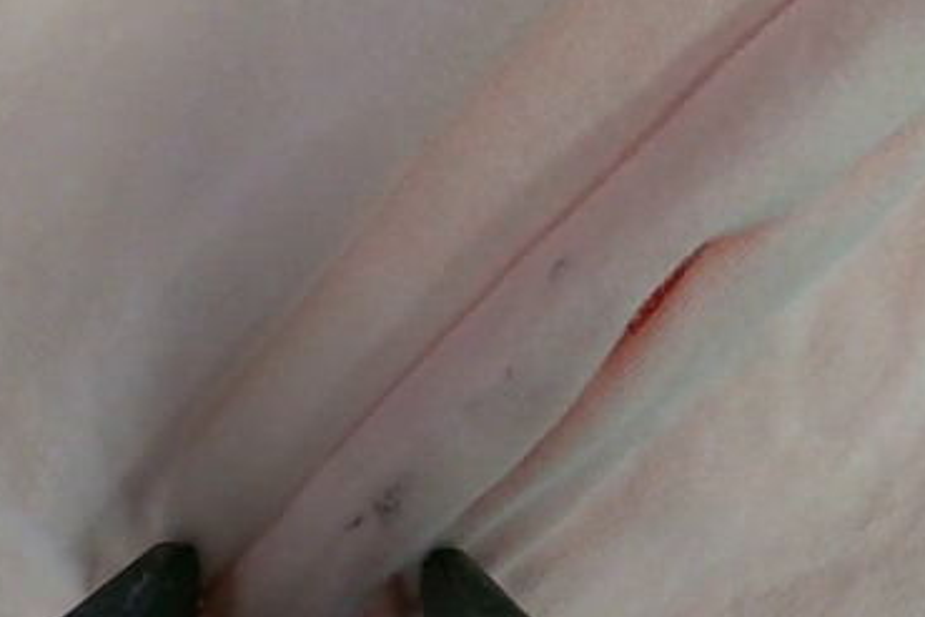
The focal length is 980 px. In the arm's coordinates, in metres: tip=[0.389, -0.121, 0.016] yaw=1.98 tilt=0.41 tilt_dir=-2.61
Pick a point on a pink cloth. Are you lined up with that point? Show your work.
Pink cloth: at (38, 209)
Going straight down, the gripper lands at: (312, 557)
Offset right in the picture ≈ -0.031 m
Offset up in the picture ≈ 0.055 m
Picture right, in the arm's axes = (cos(yaw), sin(yaw)) = (cos(1.98), sin(1.98)) = (-0.398, 0.917)
Picture up, in the arm's axes = (-sin(yaw), cos(yaw)) = (-0.917, -0.398)
Move = offset right × picture right + offset up × picture up = -0.031 × (-0.398, 0.917) + 0.055 × (-0.917, -0.398) = (-0.038, -0.050) m
Goal = tip + move = (0.389, -0.121) + (-0.038, -0.050) = (0.351, -0.171) m
Distance to move = √((-0.038)² + (-0.050)²) = 0.063 m
Lined up (within 0.02 m)? 0.063 ≥ 0.02, so no
